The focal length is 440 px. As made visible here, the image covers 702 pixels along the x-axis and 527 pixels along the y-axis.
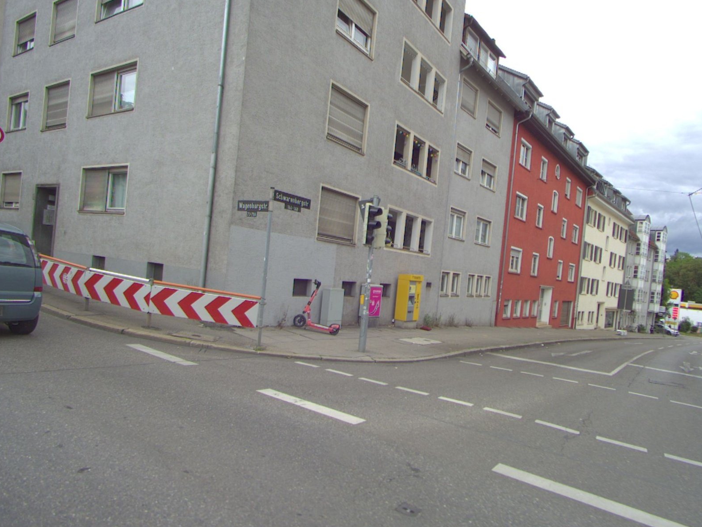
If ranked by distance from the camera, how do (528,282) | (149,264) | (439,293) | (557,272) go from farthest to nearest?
1. (557,272)
2. (528,282)
3. (439,293)
4. (149,264)

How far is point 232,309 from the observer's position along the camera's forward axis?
8.39 meters

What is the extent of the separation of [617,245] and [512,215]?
1118 inches

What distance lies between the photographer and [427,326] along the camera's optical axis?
1711 centimetres

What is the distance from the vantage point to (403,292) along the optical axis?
15.0 m

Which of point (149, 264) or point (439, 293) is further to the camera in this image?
point (439, 293)

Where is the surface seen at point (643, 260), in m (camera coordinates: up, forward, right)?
(0.36, 50.57, 35.36)

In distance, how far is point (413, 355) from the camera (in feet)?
33.1

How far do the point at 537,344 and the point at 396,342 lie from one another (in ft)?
28.8

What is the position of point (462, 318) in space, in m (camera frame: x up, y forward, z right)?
(-2.46, 20.00, 5.18)

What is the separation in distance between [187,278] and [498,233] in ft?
55.0

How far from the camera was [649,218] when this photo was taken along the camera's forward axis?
167 feet

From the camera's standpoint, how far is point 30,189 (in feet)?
51.2

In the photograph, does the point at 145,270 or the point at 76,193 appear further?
the point at 76,193

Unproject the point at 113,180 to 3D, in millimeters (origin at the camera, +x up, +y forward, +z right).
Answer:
(2271, 13058, -6759)

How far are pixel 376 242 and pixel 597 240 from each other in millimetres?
36981

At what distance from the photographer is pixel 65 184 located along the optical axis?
14.2 m

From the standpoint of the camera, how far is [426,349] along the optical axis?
37.3 feet

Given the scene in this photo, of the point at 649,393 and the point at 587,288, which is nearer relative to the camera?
the point at 649,393

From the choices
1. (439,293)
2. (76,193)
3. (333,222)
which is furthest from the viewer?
(439,293)

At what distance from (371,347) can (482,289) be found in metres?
12.7

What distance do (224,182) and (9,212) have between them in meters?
11.5

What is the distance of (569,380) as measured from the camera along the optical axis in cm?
920
